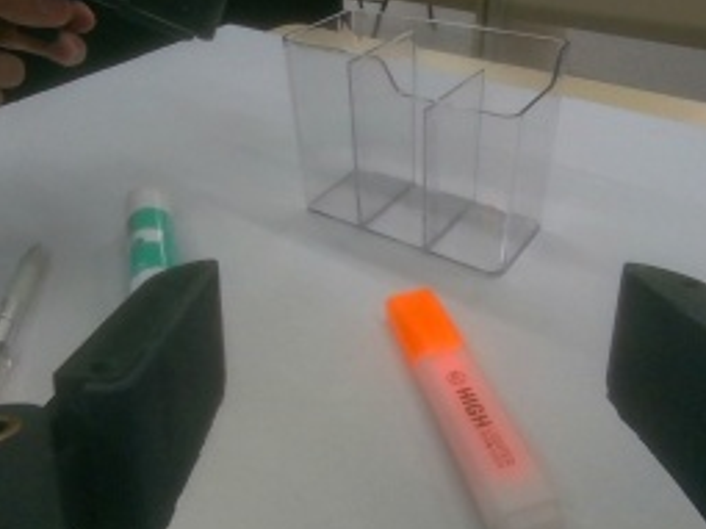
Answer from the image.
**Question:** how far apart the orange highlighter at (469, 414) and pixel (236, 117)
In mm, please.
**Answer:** Roughly 336 mm.

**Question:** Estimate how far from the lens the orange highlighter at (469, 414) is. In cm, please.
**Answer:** Depth: 21.8 cm.

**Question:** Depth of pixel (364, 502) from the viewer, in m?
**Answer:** Depth: 0.210 m.

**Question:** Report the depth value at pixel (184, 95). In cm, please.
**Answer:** Depth: 51.5 cm.

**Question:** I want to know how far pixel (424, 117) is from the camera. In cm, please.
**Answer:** 27.1 cm.

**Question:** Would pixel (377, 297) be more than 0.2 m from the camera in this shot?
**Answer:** Yep.

